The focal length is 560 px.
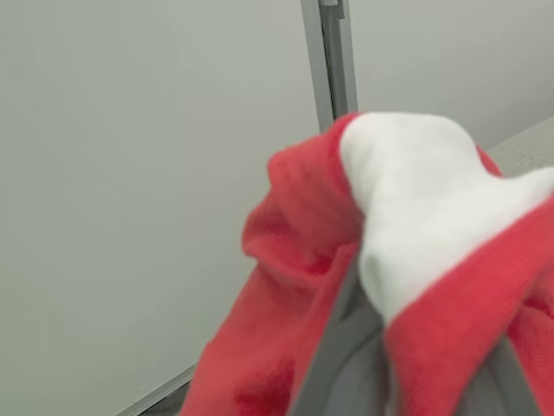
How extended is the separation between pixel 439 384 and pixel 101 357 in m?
0.702

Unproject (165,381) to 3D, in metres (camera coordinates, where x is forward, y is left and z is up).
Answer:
(0.779, 0.137, -0.225)

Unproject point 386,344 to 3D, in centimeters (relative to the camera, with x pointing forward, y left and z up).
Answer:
(7.2, -1.4, -1.8)

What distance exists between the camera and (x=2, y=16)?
21.28 inches

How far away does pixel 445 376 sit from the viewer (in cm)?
6.4

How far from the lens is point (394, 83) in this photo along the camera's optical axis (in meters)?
0.818

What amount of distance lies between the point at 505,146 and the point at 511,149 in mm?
14

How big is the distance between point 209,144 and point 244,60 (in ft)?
0.350

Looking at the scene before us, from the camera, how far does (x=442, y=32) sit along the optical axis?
0.829 meters

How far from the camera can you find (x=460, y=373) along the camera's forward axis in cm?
6.5

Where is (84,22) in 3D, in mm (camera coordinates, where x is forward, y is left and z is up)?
(574, 175, 175)

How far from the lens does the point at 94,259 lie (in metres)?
0.666

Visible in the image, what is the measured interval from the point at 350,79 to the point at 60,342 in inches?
18.59

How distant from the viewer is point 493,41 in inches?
35.55

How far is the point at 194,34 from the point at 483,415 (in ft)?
2.034

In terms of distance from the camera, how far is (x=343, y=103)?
778 mm

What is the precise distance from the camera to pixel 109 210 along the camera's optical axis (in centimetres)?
65.5
